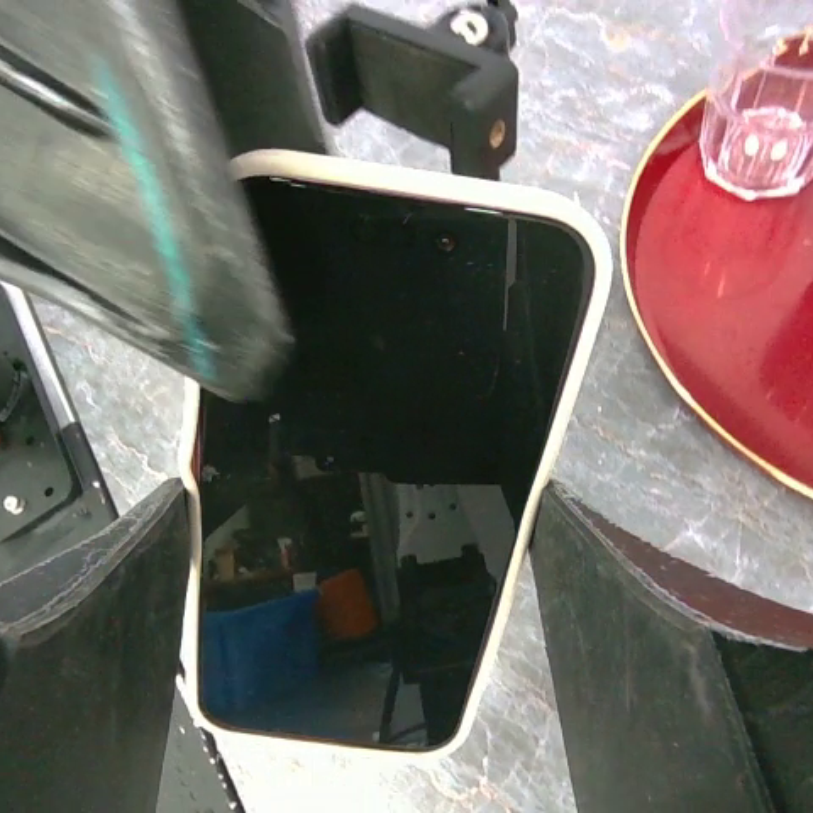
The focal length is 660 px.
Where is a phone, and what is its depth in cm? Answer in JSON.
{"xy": [366, 498], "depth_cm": 14.3}
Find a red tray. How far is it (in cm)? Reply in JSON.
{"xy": [807, 381], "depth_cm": 32.4}
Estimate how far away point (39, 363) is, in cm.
43.3
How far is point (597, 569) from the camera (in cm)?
10.2
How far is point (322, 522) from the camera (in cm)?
14.6
